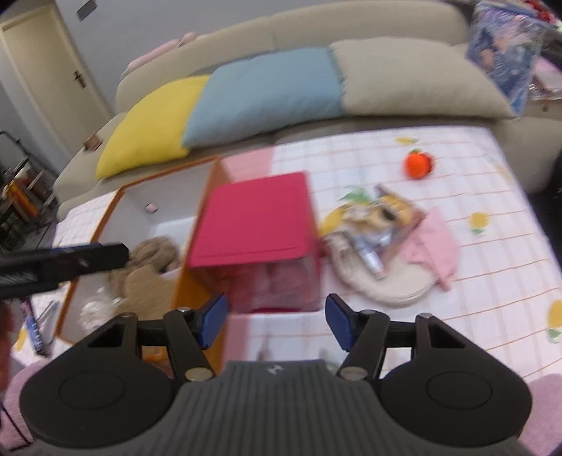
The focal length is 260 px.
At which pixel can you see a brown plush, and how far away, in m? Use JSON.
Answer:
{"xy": [155, 249], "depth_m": 0.375}

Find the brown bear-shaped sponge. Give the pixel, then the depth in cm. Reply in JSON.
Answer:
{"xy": [141, 284], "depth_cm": 29.5}

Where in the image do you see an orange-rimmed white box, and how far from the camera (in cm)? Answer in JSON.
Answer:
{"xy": [165, 196], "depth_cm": 43.9}

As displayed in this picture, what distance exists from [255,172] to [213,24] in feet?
3.778

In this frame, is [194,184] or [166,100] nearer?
[194,184]

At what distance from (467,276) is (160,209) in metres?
0.516

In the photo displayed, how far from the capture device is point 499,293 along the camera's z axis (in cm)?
23.8

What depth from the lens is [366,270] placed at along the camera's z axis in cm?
30.1

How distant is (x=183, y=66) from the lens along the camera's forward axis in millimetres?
1062

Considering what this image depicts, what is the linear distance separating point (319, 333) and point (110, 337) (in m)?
0.254

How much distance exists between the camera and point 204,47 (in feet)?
3.308

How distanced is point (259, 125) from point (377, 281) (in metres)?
0.454

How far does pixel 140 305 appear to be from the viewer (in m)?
0.285

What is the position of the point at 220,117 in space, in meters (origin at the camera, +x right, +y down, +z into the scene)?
(-0.134, -0.287, 0.579)

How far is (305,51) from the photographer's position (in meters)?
0.661

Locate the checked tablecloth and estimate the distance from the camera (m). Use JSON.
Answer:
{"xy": [492, 218], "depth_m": 0.303}

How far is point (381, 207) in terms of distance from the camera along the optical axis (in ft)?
0.984

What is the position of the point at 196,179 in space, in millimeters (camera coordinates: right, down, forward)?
(-129, -94, 406)

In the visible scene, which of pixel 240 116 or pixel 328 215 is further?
pixel 240 116

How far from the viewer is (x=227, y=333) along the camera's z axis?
12.61 inches

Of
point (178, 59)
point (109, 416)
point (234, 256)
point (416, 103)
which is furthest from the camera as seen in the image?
point (178, 59)

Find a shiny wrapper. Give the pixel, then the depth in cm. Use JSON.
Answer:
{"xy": [383, 218], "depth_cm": 29.3}

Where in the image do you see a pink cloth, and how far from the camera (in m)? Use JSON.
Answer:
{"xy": [432, 246], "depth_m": 0.297}
